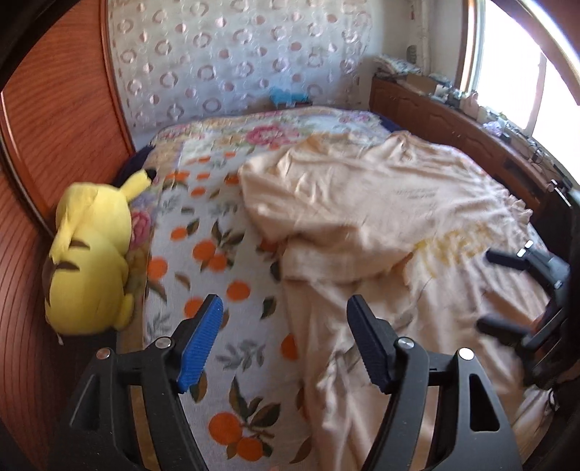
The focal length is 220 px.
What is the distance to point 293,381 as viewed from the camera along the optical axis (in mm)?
133

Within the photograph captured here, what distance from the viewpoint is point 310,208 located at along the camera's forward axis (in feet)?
0.746

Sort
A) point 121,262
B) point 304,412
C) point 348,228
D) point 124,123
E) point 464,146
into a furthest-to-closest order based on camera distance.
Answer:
point 464,146
point 124,123
point 121,262
point 348,228
point 304,412

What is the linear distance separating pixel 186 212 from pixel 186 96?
1.796 metres

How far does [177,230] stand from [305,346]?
17.3cm

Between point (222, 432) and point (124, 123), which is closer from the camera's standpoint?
point (222, 432)

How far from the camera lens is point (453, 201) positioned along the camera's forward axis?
0.259m

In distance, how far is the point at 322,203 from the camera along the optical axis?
0.232 m

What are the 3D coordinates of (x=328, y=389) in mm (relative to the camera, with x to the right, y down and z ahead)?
(29, 96, 123)

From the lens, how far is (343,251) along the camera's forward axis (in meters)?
0.192

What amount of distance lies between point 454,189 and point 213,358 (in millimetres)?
397

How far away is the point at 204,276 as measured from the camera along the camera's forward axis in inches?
7.35

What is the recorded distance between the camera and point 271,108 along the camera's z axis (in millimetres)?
1705

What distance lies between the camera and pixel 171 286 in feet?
0.586

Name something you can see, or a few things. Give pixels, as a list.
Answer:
- yellow plush toy (90, 253)

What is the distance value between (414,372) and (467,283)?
0.193 metres

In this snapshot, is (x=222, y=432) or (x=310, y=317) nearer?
(x=222, y=432)

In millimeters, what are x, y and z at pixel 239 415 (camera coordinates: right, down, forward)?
(-30, 115, 116)
